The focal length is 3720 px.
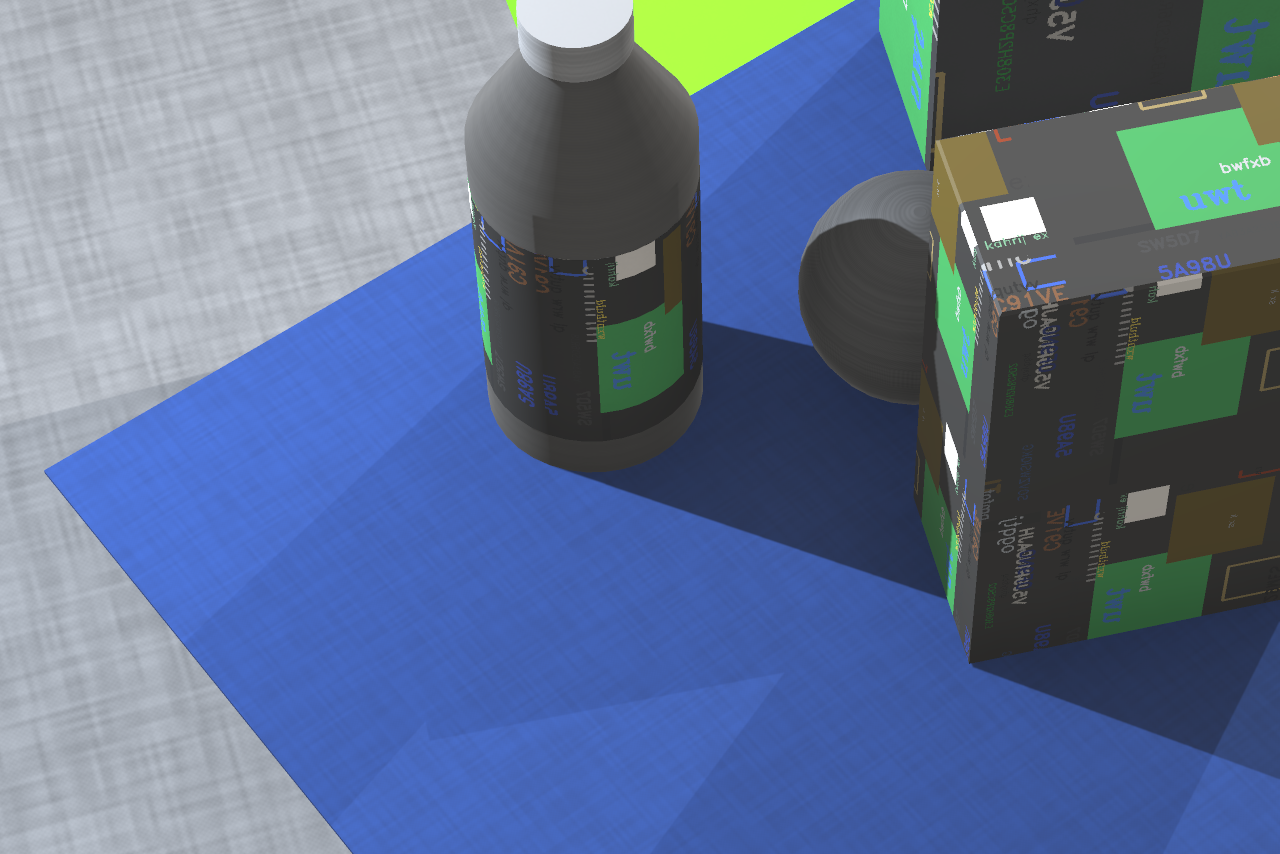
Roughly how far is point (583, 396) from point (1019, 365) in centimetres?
16.2

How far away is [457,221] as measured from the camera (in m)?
1.97

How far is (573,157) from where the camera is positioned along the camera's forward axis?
965 mm

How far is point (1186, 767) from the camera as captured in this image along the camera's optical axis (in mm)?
1000

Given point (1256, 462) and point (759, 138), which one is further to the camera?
point (759, 138)

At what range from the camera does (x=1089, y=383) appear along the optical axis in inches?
36.49

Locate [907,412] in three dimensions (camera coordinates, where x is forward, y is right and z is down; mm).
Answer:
(1073, 77, -4)

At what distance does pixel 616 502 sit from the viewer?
1.06 meters

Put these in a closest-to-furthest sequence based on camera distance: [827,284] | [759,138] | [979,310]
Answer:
[979,310] < [827,284] < [759,138]

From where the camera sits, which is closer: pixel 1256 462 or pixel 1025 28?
pixel 1256 462

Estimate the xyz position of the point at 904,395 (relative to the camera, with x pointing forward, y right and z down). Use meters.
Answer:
(1.046, 0.074, -0.009)

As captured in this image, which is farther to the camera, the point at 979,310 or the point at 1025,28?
the point at 1025,28

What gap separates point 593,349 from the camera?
101.6cm

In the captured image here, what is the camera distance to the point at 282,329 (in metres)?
1.93

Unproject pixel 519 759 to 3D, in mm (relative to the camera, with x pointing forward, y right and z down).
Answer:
(1007, -33, 90)

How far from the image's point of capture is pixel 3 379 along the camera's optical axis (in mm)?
1913

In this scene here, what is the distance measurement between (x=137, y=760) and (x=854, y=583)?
2.639 ft

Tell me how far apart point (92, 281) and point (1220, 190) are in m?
1.12

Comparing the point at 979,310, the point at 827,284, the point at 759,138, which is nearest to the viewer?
the point at 979,310

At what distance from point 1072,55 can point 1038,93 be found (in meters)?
0.02

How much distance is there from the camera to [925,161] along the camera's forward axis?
112.5 centimetres

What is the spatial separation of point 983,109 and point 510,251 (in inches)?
7.15

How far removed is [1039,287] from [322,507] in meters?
0.25
